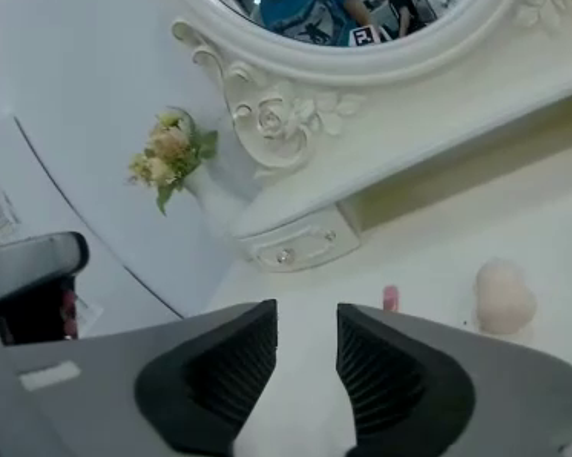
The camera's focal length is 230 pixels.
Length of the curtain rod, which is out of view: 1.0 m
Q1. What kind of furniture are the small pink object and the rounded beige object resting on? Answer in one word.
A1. Vanity

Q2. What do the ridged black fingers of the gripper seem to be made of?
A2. They seem to be made of rubber or a soft plastic.

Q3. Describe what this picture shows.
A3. A gripper with two black ridged fingers reaches over a white dressing table that has an ornate mirror frame, a small drawer, a vase of flowers, a small pink object and a rounded beige object.

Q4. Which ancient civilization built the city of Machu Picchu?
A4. The Inca

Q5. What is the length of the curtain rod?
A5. 1.0 m

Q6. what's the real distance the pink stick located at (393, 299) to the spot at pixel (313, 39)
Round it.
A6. Roughly 34cm.

